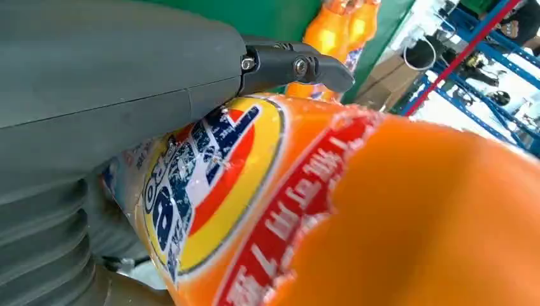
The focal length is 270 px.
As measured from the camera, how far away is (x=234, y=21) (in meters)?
0.351
